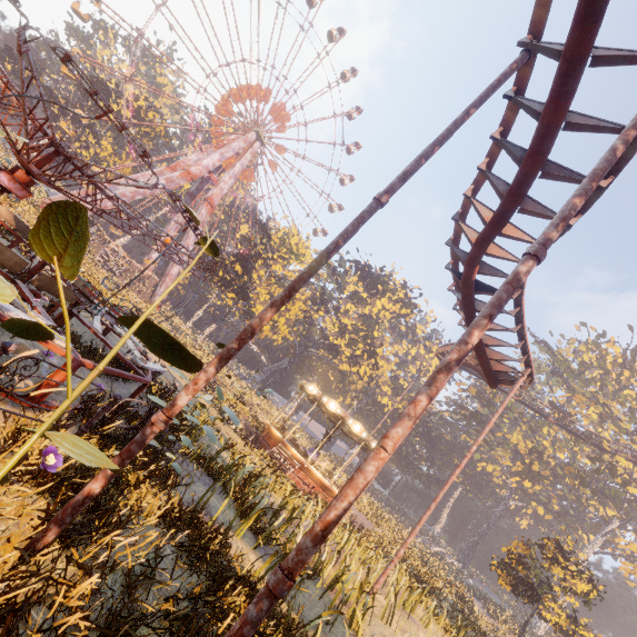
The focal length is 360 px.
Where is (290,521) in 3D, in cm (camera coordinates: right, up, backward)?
(-87, -627, -1102)

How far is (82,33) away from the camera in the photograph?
68.0 metres

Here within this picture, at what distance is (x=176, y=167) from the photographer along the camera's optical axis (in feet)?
155

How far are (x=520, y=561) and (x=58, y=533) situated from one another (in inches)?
1114

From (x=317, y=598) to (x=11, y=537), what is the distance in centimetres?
752

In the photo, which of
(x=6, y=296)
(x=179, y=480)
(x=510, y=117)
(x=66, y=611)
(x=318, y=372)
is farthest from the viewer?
(x=318, y=372)

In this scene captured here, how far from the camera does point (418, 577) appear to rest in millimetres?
21725

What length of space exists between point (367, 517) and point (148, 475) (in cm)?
2653

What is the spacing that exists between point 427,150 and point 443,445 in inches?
2439

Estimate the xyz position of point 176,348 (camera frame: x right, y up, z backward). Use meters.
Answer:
(-0.65, -0.14, -1.62)

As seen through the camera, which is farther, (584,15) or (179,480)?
(179,480)

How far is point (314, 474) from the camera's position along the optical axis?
821 inches

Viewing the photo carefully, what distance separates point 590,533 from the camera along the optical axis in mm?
48969

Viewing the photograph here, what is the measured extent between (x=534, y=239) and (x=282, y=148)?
54107 mm

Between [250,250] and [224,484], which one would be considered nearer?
[224,484]

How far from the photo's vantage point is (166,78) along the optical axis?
7651cm

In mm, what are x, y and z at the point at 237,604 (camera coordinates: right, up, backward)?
(-1250, -4374, -5467)

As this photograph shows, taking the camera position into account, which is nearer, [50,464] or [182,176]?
[50,464]

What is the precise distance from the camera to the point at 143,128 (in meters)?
47.2

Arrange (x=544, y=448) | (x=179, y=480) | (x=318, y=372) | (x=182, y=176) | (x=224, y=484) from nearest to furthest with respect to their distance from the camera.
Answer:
(x=179, y=480) < (x=224, y=484) < (x=182, y=176) < (x=544, y=448) < (x=318, y=372)

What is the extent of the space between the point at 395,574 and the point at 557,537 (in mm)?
16633

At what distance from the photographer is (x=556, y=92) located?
539 centimetres

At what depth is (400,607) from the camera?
38.6 ft
